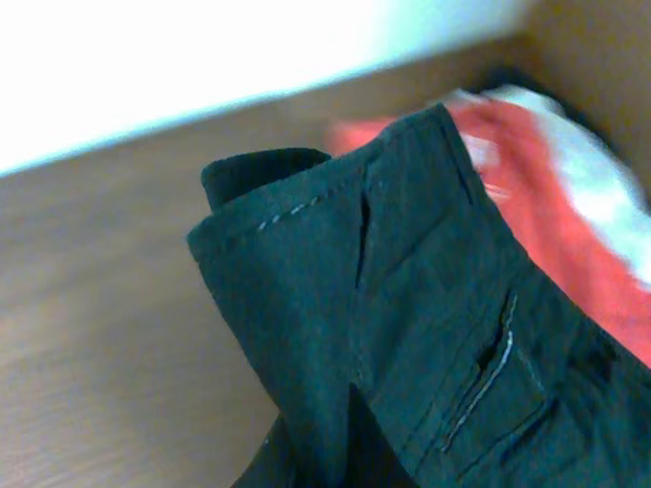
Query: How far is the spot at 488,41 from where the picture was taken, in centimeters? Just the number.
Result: 47.8
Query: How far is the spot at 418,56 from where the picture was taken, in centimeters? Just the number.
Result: 45.4
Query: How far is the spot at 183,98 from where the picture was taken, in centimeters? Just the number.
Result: 36.6
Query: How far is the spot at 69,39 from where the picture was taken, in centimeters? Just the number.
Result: 27.5
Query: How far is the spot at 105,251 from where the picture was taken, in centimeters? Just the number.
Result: 32.9
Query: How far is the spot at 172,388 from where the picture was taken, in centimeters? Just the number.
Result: 29.9
